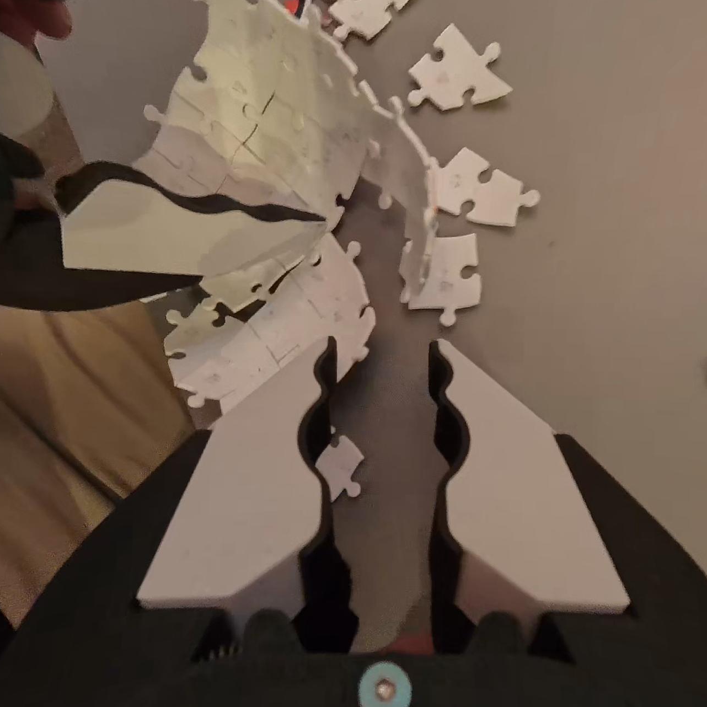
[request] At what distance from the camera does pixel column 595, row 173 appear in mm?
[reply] Approximately 153 mm.
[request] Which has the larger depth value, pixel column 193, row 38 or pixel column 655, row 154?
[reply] That's pixel column 193, row 38.
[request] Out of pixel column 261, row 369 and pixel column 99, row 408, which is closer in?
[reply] Pixel column 261, row 369 is nearer the lens.
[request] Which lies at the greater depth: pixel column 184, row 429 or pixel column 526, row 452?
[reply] Pixel column 184, row 429 is further.
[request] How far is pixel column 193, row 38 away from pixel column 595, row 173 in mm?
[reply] I get 213 mm.
